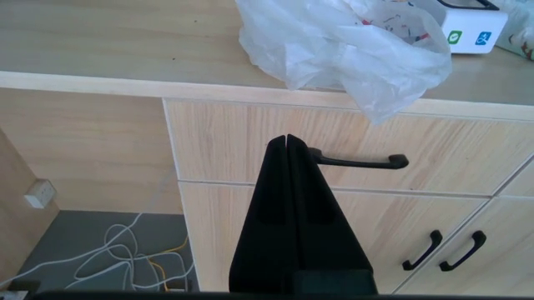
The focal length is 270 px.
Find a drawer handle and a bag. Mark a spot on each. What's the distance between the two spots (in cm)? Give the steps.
Drawer handle: pixel (436, 237), depth: about 44.5 cm
Bag: pixel (364, 47), depth: about 19.3 cm
Offset in the image plane: about 29.5 cm
Depth offset = 44.5 - 19.3 = 25.2 cm
Total distance = sqrt(offset in the image plane^2 + depth offset^2) = sqrt(29.5^2 + 25.2^2) = 38.8 cm
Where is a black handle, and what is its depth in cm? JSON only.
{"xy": [479, 237], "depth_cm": 44.9}
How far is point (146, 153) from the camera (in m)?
0.94
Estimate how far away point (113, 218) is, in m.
1.13
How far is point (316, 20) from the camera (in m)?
0.19
